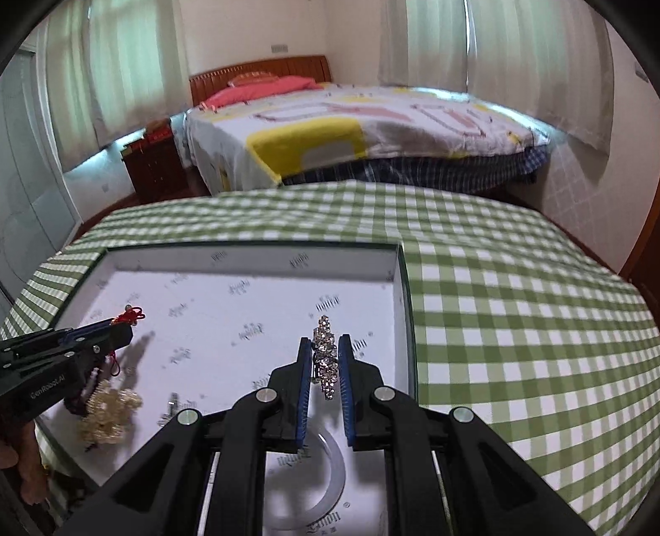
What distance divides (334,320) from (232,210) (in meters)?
0.239

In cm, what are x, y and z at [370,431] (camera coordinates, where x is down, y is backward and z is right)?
(4.6, -6.1, 1.2)

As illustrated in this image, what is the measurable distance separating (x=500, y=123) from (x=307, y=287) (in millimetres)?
1136

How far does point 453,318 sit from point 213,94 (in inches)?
95.98

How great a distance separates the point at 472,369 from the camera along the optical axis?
13.9cm

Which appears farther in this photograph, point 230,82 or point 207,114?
point 230,82

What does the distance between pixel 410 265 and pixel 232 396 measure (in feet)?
0.544

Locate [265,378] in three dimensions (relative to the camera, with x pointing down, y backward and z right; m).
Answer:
(0.068, -0.144, -0.040)

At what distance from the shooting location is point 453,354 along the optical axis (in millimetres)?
149

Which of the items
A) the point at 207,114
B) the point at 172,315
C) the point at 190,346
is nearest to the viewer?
the point at 190,346

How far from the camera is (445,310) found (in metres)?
0.176

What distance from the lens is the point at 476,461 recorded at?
0.041 meters

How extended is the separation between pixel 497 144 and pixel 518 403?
2.929ft

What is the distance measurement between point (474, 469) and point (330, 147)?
461 mm

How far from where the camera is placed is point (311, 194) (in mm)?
355

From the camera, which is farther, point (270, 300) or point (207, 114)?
point (207, 114)

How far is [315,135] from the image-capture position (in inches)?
15.64

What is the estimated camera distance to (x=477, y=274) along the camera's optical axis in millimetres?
196

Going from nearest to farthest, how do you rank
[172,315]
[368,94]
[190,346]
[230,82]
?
[190,346] < [172,315] < [368,94] < [230,82]

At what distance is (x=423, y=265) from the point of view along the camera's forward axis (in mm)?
205

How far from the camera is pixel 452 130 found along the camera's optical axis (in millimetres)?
587

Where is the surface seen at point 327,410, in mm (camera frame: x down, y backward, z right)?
(79, -127, -1)

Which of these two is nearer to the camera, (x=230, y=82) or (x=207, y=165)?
(x=207, y=165)
